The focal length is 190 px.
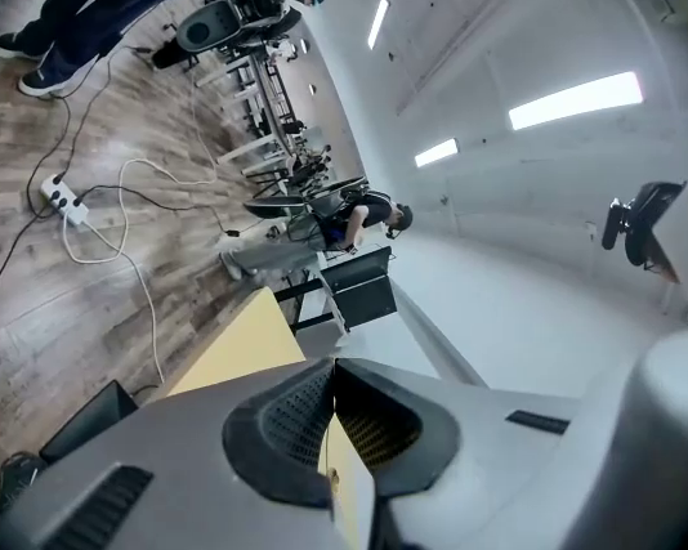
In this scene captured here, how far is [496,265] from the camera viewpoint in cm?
196.4

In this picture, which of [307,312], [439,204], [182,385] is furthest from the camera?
[439,204]

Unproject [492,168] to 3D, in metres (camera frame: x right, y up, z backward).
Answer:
(2.088, 1.435, -2.117)

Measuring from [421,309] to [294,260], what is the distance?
1.25 meters

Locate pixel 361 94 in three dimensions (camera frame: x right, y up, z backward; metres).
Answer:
(0.469, 4.167, -3.462)

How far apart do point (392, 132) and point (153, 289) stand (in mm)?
5065

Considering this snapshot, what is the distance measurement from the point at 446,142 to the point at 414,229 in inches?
95.18

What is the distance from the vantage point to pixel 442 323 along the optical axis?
152.8 centimetres

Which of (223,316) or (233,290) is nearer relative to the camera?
(223,316)

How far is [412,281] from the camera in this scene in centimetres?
233.1

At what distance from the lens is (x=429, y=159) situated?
8.972ft

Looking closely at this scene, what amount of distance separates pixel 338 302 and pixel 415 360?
77.4cm

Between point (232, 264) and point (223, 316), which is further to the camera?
point (232, 264)

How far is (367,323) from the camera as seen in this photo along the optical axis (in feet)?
6.79

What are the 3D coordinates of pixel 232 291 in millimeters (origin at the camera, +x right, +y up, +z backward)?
(-895, -146, -1430)

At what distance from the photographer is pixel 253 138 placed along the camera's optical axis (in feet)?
10.29

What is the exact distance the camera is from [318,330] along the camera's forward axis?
7.300 ft

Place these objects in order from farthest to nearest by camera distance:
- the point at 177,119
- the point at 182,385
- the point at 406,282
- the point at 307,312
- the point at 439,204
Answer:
the point at 439,204
the point at 307,312
the point at 406,282
the point at 177,119
the point at 182,385

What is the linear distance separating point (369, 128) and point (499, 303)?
14.310 feet

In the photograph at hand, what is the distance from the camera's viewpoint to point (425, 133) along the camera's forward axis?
318.7 cm

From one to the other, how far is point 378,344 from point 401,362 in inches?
12.12

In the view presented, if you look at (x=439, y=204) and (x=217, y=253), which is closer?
(x=217, y=253)

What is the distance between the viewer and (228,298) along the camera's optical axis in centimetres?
135.3
